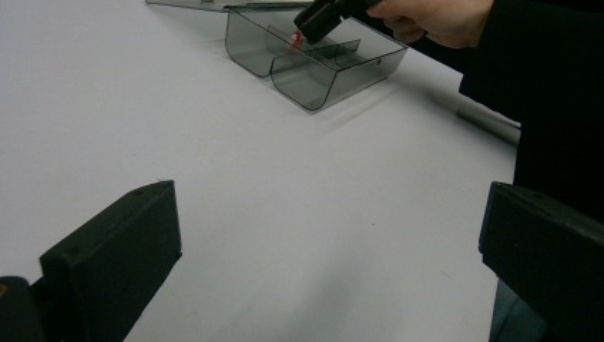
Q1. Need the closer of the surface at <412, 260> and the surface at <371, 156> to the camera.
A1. the surface at <412, 260>

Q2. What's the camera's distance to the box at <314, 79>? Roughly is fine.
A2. 26 centimetres

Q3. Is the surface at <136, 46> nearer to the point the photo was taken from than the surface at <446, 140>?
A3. yes

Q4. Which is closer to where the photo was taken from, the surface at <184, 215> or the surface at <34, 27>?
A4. the surface at <184, 215>

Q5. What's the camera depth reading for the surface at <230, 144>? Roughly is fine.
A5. 21 centimetres

